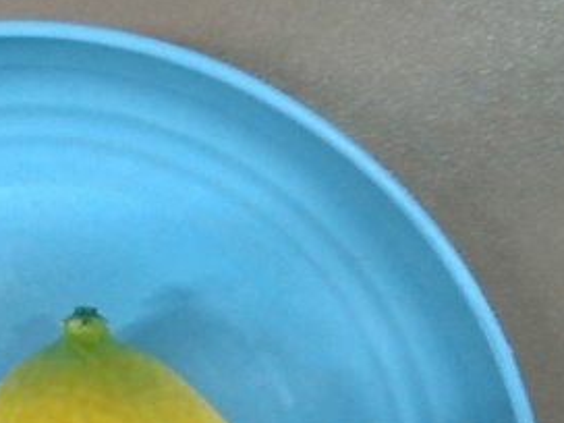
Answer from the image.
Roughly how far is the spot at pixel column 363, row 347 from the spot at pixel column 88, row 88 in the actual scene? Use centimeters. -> About 7.5 cm.
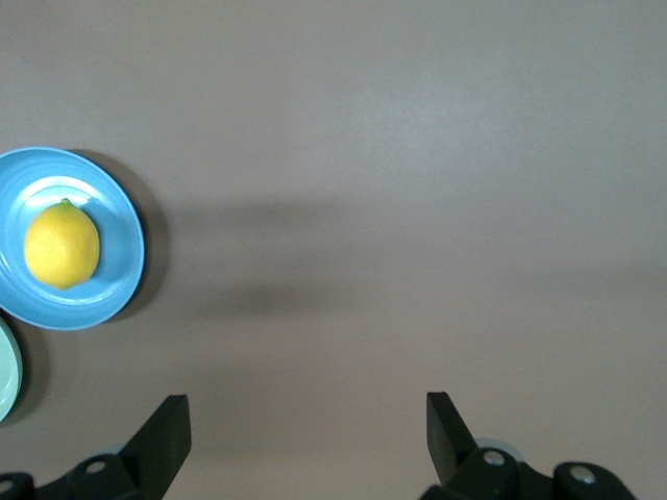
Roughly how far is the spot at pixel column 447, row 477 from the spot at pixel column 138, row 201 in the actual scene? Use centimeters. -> About 42.3 cm.
